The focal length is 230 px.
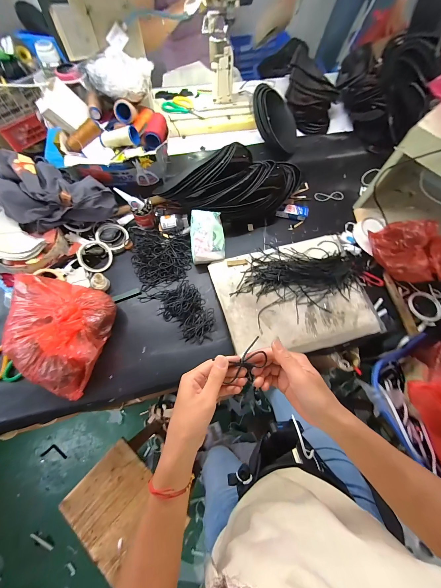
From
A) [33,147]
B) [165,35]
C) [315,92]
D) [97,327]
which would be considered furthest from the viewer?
[33,147]

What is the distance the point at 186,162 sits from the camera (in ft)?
2.582

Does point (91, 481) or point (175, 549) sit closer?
point (175, 549)

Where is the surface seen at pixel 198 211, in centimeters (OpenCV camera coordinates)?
(-6.5, -24.6, 67.6)

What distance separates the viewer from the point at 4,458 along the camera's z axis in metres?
1.076

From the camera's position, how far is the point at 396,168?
87.1cm

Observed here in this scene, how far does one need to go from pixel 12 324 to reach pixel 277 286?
67.0 cm

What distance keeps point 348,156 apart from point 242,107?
0.429 meters

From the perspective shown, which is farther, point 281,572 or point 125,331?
point 125,331

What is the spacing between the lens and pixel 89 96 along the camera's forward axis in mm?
659

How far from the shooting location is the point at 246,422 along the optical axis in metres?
1.151

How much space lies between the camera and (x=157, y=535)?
0.245m

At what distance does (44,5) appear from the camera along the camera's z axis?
560mm

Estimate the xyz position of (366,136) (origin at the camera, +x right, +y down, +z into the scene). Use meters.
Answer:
(0.528, -0.570, 0.826)

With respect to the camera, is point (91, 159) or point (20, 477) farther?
point (20, 477)

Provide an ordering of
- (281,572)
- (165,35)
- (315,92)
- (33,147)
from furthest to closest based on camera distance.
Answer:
(33,147) → (165,35) → (315,92) → (281,572)

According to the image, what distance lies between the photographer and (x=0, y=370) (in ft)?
1.907

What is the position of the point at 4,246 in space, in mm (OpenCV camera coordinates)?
(-592, -130, 623)

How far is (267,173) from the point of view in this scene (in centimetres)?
64.6

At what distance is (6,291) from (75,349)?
32.9cm

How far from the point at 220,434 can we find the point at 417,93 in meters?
1.519

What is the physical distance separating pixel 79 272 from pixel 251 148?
2.312ft

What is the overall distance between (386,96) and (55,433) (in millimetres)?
2009
